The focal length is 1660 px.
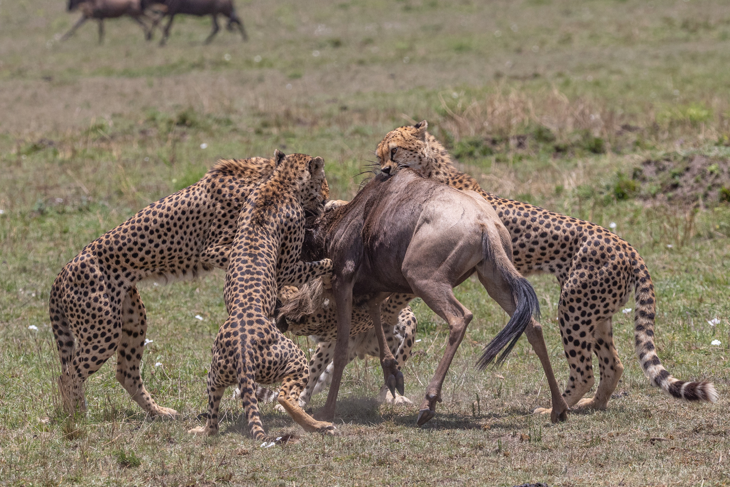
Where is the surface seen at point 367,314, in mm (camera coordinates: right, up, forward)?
(22, -537, 12680)

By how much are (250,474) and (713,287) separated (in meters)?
7.64

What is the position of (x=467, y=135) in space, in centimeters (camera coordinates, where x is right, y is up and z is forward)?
(155, 163, 2520)

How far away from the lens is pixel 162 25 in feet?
199

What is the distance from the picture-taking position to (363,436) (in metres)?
10.2

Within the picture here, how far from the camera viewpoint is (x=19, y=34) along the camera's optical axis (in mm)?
57437

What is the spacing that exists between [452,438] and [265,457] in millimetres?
1347

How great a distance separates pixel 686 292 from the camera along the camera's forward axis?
15281 mm

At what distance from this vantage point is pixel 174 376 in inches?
504

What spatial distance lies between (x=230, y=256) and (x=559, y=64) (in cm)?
2843

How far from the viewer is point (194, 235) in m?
12.1

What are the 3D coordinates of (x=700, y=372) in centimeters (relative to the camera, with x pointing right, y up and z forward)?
(244, -94, 1212)

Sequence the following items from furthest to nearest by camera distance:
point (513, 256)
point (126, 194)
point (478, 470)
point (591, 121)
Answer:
point (591, 121) > point (126, 194) > point (513, 256) > point (478, 470)

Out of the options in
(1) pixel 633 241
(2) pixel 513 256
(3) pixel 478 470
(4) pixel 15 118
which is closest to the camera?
(3) pixel 478 470

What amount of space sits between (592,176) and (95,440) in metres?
12.3

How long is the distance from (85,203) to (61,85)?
55.0ft

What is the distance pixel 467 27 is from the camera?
5056cm

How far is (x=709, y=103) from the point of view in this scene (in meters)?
27.7

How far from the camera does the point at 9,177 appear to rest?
77.5ft

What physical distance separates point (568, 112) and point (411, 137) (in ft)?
40.2

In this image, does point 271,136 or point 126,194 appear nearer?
point 126,194

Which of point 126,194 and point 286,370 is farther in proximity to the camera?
point 126,194

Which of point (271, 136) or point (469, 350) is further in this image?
point (271, 136)
